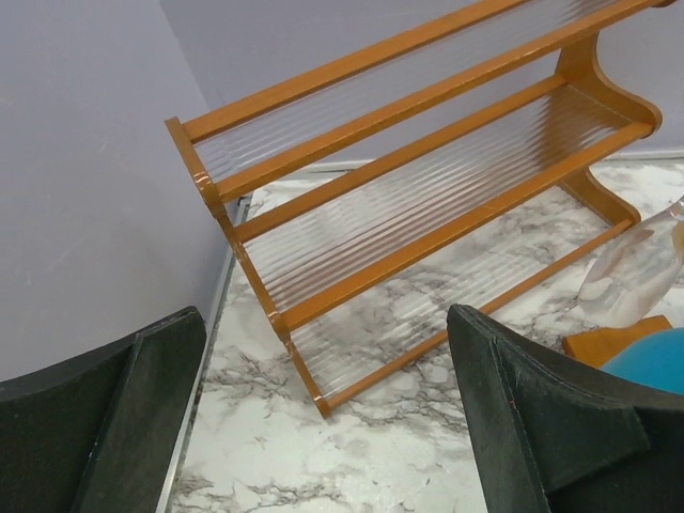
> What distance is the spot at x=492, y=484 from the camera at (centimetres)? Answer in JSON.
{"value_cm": 10.8}
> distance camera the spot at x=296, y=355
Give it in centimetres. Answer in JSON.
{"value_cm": 49.1}
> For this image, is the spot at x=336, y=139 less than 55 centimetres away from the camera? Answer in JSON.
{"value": true}
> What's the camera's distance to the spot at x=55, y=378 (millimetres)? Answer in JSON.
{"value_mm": 81}
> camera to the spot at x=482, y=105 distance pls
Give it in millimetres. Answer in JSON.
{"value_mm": 563}
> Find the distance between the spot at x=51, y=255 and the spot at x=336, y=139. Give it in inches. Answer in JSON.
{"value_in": 10.4}
